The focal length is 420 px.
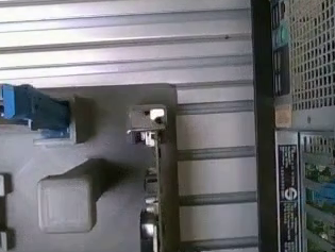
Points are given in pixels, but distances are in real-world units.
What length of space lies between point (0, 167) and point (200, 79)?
0.186 metres

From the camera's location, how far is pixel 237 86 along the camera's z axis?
364 millimetres

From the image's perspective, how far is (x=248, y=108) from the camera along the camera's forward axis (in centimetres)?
36.4

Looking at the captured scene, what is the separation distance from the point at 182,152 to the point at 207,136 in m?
0.025

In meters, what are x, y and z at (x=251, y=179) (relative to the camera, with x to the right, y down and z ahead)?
(0.072, 0.046, 0.363)

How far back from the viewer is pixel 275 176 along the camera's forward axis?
347 millimetres

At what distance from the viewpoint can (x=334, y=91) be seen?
23.6 cm

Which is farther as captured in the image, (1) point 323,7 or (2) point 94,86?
(2) point 94,86

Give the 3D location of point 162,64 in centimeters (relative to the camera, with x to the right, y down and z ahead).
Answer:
(-0.5, -5.3, 36.2)

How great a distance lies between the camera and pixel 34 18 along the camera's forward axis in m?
0.359

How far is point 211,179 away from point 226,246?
2.33 inches

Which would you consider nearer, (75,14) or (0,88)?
(0,88)

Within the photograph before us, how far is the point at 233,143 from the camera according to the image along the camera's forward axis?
1.191 feet

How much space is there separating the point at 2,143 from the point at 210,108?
179mm

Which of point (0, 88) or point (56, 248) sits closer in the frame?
point (0, 88)

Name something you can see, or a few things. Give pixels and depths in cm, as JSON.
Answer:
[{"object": "thin strip", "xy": [150, 195], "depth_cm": 28.6}]

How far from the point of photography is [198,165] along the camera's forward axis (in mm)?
362

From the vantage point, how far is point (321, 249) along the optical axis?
0.998 ft
